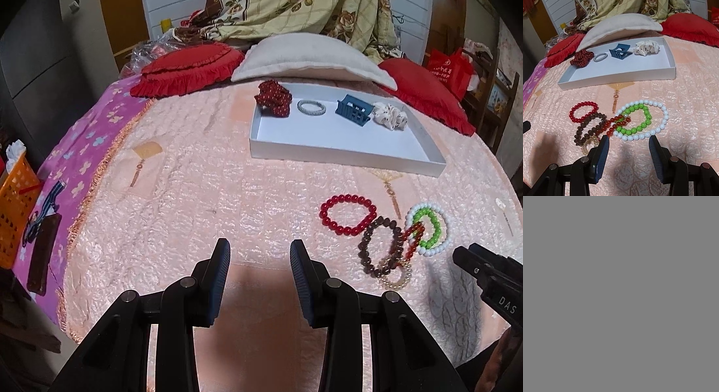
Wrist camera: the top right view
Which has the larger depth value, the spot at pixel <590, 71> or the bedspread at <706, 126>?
the spot at pixel <590, 71>

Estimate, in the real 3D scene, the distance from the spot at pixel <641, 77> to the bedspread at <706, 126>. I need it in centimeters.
~16.9 cm

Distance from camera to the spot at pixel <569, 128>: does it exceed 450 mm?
nope

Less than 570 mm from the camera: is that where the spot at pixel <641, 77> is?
yep

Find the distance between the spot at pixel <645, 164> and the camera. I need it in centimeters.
~13.5 cm

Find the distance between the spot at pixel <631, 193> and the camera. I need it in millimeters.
~110 mm

